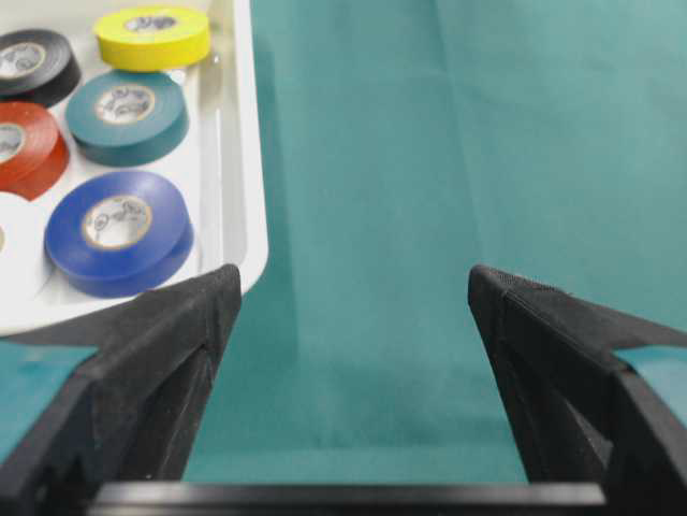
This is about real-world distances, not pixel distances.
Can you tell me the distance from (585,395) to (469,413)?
0.222 meters

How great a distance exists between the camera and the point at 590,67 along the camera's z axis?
461 mm

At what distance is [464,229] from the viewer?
380mm

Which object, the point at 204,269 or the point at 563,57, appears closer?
the point at 204,269

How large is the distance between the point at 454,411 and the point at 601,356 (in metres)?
0.225

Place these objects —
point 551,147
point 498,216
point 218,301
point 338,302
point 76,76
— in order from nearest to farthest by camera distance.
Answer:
1. point 218,301
2. point 338,302
3. point 498,216
4. point 551,147
5. point 76,76

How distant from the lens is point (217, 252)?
0.375 m

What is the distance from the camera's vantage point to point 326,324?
0.347 m

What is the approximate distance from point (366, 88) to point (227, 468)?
264 mm

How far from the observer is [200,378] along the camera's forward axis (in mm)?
143

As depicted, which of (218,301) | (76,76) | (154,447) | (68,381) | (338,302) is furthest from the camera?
(76,76)

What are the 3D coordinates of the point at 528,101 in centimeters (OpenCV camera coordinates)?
(12.7, -9.8, 44.2)

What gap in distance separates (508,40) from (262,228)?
0.256 metres

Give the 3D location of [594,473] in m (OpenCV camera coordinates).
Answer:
(0.046, 0.039, 0.120)

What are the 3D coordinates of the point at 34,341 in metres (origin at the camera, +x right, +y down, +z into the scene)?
(-0.047, 0.014, 0.108)

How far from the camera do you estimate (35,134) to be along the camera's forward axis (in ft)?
1.348

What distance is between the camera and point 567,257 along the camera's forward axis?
365mm

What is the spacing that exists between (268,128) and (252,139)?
0.230 ft

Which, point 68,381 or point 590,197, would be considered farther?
point 590,197

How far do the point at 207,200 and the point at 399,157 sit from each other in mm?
118

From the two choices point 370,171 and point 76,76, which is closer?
point 370,171

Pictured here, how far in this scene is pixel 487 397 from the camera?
1.047 feet

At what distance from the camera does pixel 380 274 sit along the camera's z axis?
36.4 cm
